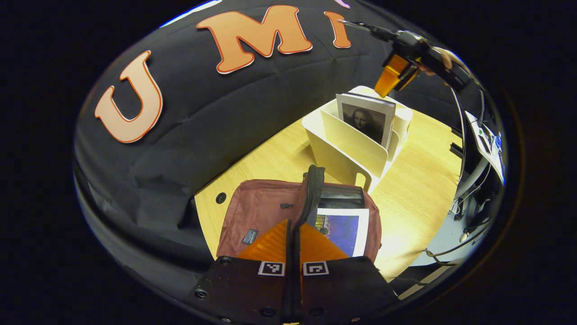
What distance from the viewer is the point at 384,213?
0.318 meters

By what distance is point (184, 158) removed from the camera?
420mm

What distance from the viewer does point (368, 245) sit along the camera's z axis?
245 millimetres

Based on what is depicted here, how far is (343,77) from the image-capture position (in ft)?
1.924

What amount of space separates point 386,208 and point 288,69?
0.587 metres

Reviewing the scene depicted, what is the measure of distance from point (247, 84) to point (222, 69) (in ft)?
0.340

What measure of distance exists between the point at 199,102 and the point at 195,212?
20.25 inches

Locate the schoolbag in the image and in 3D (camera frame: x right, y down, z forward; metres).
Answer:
(266, 212), at (-0.058, 0.143, 0.362)

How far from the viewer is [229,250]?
0.278 m

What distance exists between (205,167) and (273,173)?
0.275 m

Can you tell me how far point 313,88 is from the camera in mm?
536

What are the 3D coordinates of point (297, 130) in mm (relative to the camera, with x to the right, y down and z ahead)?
(43, -181, 649)

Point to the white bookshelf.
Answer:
(347, 153)

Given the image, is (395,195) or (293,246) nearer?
(293,246)

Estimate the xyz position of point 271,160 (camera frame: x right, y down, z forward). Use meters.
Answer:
(-0.068, -0.021, 0.576)

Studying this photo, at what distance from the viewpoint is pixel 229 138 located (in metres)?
0.490

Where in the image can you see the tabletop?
(419,189)

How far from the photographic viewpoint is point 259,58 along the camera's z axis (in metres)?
0.316

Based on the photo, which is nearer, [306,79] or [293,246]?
[293,246]

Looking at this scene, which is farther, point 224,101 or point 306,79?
point 306,79
